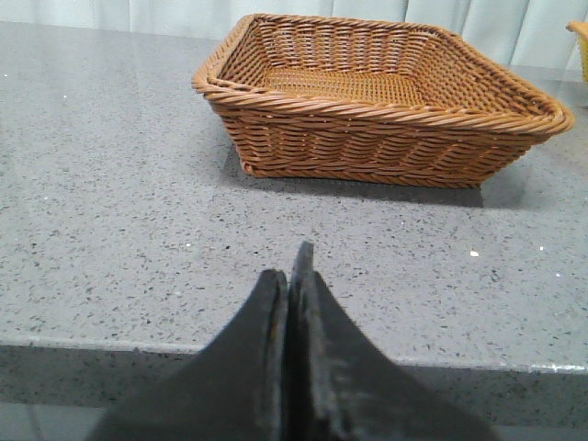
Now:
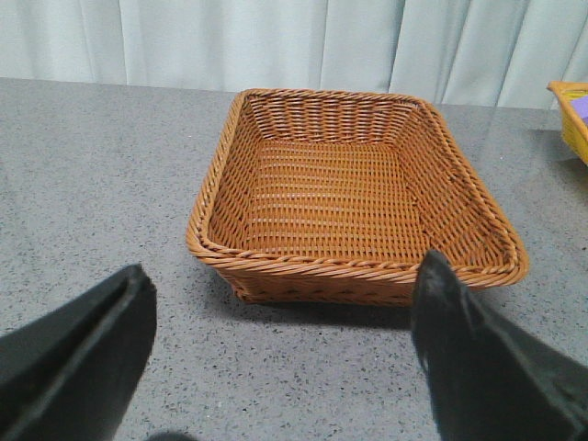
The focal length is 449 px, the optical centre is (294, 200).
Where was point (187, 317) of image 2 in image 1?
[191, 184]
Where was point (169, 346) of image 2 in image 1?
[170, 203]
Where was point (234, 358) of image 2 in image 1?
[244, 215]
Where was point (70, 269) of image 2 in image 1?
[61, 144]
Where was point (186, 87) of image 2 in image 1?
[192, 36]
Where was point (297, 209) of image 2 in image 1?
hidden
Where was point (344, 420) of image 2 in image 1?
[370, 265]
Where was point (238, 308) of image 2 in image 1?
[247, 180]
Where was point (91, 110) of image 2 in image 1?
[92, 46]
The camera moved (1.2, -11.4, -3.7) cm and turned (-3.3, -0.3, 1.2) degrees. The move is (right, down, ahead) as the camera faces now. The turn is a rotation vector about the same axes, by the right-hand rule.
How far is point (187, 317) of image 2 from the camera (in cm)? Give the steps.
In image 1: (191, 184)
Lens distortion: small
Without the rotation = (191, 184) rotated by (3.3, 0.3, -1.2) degrees = (193, 160)
Disparity in y = 160 - 317 = -157 px
Pixels from centre = 160 - 200 = -40 px
Depth = (focal length · move down - pixels from centre · move ahead) / disparity = (449 · (-11.4) - (-40) · (-3.7)) / (-157) = (-5118.6 - 148) / (-157) = -5266.6 / (-157) = 33.5 cm
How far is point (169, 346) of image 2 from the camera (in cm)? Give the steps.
In image 1: (170, 203)
Lens distortion: small
Without the rotation = (170, 203) rotated by (3.3, 0.3, -1.2) degrees = (172, 180)
Disparity in y = 180 - 346 = -166 px
Pixels from centre = 180 - 200 = -20 px
Depth = (focal length · move down - pixels from centre · move ahead) / disparity = (449 · (-11.4) - (-20) · (-3.7)) / (-166) = (-5118.6 - 74) / (-166) = -5192.6 / (-166) = 31.3 cm
